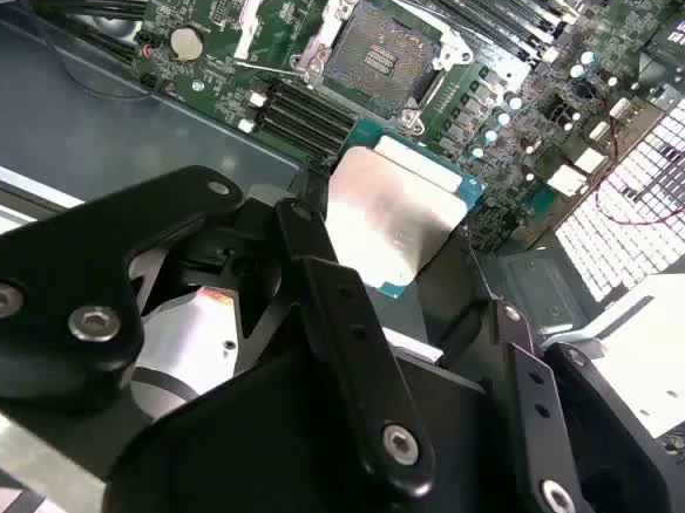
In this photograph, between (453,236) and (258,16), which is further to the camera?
(258,16)

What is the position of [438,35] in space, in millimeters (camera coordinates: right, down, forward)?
(60, -139, 286)

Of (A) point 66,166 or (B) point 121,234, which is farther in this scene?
(A) point 66,166

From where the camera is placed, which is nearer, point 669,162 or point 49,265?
point 49,265

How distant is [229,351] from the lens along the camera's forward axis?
1.456 ft

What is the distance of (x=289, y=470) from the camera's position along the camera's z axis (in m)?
0.06

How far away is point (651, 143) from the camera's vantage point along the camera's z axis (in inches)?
10.95

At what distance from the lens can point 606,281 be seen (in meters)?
0.27

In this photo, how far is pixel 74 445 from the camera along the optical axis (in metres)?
0.06

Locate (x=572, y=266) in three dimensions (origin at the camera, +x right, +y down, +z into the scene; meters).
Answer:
(0.150, 0.006, 0.299)

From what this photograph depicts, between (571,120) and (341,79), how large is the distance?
15.8 centimetres

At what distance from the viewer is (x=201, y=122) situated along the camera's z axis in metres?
0.32

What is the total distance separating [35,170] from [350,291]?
0.18m

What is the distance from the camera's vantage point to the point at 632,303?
0.783 ft

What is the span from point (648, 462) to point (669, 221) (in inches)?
8.14

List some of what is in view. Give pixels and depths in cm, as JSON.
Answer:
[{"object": "flat silver-topped chip", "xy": [394, 214], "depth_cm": 14.6}]

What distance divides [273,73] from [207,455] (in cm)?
28.7

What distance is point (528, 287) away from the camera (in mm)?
299
